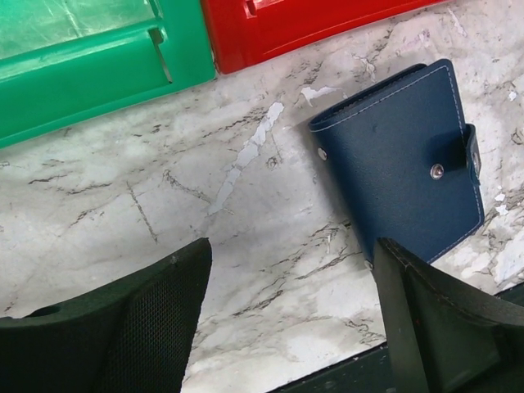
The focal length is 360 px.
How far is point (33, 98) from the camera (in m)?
0.104
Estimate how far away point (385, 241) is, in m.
0.137
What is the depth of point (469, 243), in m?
0.247
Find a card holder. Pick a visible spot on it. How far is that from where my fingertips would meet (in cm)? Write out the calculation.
Where the fingertips would meet: pixel (292, 245), depth ~ 14.9 cm
Card holder: pixel (394, 135), depth ~ 17.4 cm
Ahead = object depth - fingertip depth = 17.4 - 14.9 = 2.5 cm
Right of the fingertips ~ 4.9 cm
Down from the fingertips ~ -5.1 cm
Distance = sqrt(ahead**2 + right**2 + down**2) = sqrt(2.5**2 + 4.9**2 + (-5.1)**2) = 7.5 cm
